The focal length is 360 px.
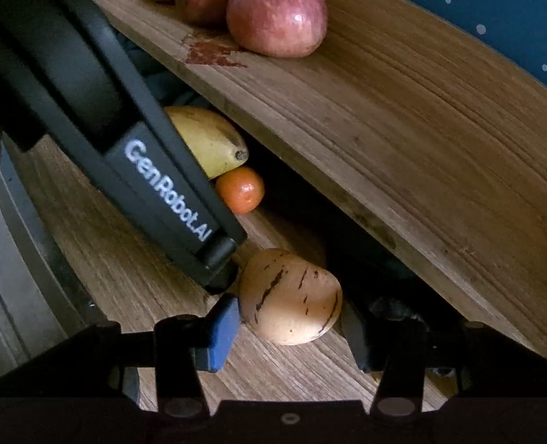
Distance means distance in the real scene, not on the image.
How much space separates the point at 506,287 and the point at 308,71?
0.586 ft

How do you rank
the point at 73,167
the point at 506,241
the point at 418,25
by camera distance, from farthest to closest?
the point at 73,167 → the point at 418,25 → the point at 506,241

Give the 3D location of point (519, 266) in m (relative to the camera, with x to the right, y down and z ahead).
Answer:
(0.117, 0.022, 0.145)

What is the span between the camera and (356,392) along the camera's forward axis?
6.33 inches

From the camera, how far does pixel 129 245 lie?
0.626 ft

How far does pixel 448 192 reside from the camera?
0.556 feet

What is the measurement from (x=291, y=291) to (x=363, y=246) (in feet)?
0.219

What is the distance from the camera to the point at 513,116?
170mm

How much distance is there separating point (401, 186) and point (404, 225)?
0.99 inches

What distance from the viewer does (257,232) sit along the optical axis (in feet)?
0.710

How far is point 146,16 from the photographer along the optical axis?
253 mm

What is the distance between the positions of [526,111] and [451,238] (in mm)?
97

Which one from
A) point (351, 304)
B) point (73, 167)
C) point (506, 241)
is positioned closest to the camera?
point (351, 304)

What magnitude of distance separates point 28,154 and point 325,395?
0.249m

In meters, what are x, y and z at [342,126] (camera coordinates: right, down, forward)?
(0.037, -0.051, 0.189)

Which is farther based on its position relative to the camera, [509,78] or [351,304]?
[509,78]

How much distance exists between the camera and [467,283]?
0.134m

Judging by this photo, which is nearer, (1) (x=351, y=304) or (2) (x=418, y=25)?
(1) (x=351, y=304)

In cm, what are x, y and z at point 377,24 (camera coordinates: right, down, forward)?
(6.8, -13.1, 20.8)

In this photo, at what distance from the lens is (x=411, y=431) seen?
4.8 cm

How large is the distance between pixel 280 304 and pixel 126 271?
0.316ft

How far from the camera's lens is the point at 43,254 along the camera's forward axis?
0.522 feet
